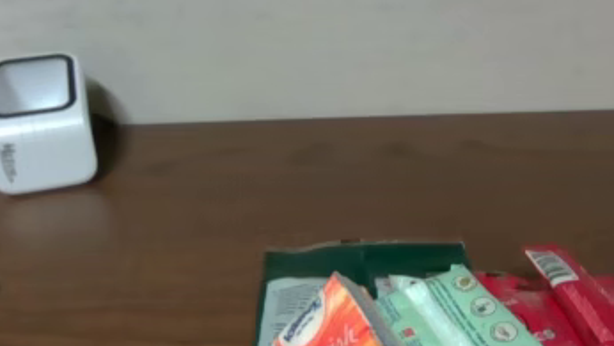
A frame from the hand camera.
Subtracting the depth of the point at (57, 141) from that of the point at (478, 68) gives 118 millimetres.
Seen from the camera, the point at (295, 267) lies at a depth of 387 millimetres.
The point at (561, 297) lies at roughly 297 millimetres from the camera.
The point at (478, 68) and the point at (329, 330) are 404 millimetres apart.
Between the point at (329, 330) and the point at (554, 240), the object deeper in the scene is the point at (554, 240).
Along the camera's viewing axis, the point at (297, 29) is 571 millimetres out.
